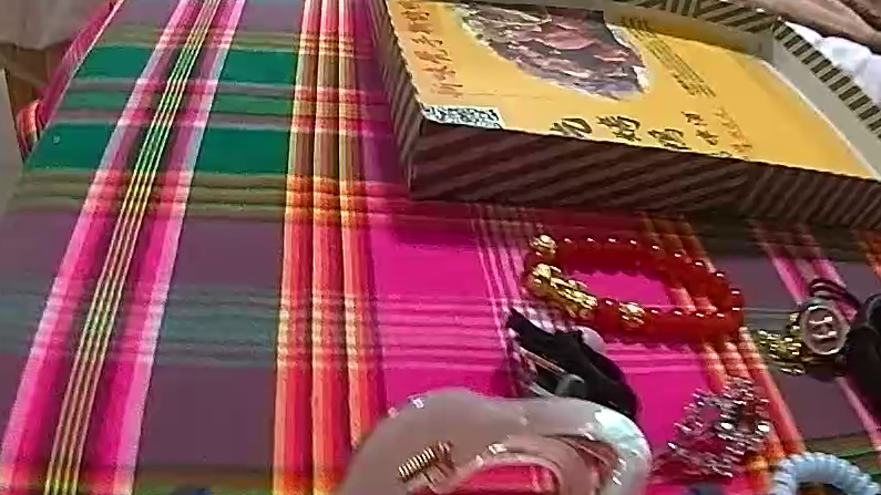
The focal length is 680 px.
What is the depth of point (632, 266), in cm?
25.7
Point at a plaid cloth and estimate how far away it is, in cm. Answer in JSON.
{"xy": [211, 288], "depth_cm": 20.7}
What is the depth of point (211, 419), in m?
0.175
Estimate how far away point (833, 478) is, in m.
0.195
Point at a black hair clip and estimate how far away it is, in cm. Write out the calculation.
Position in the image: (549, 363)
Endpoints: (509, 350), (625, 377)
Apparent size = √((625 - 509)² + (377 - 350)²) = 119 px
True size ≈ 3.5 cm
Distance = focal length · true size / apparent size = 680 · 3.5 / 119 = 20.0 cm
